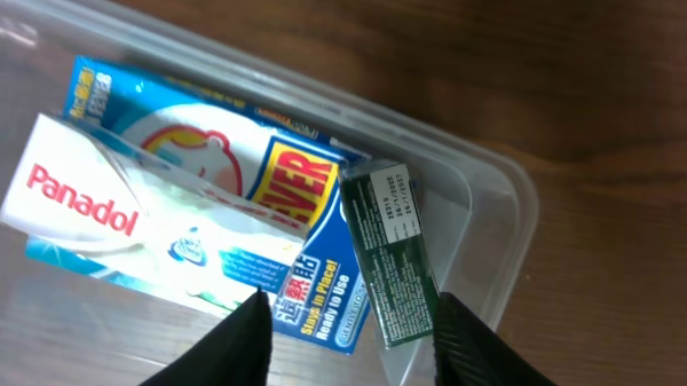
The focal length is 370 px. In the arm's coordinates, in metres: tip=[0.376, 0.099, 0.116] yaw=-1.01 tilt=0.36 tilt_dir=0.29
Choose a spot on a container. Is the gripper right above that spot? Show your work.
Container: at (85, 336)
Where the gripper would land: (334, 238)
Error right in the image ≈ -0.147 m
Error up in the image ≈ -0.065 m
Image right, in the arm's axes = (cos(yaw), sin(yaw)) = (cos(-1.01), sin(-1.01)) = (0.532, -0.847)
Image up, in the arm's axes = (-sin(yaw), cos(yaw)) = (0.847, 0.532)
Move = error right × image right + error up × image up = -0.147 × (0.532, -0.847) + (-0.065) × (0.847, 0.532) = (-0.133, 0.090) m
Target = tip + move = (0.376, 0.099) + (-0.133, 0.090) = (0.243, 0.189) m
Distance to move = √((-0.133)² + 0.090²) = 0.161 m
Lined up (within 0.02 m)? 0.161 ≥ 0.02, so no
